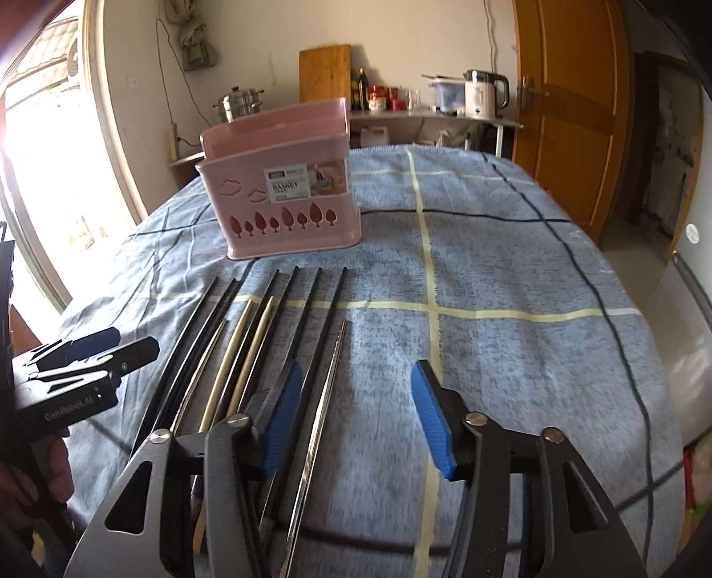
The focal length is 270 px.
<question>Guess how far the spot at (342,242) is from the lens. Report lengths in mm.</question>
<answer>264 mm</answer>
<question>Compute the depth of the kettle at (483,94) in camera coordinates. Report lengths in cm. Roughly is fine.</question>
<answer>82 cm</answer>
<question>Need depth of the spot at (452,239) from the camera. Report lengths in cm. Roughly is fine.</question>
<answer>25 cm</answer>
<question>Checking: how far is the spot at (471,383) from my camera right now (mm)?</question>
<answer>147 mm</answer>
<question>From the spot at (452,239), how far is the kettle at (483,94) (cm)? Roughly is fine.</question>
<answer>109 cm</answer>
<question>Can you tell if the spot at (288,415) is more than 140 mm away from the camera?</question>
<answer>No</answer>
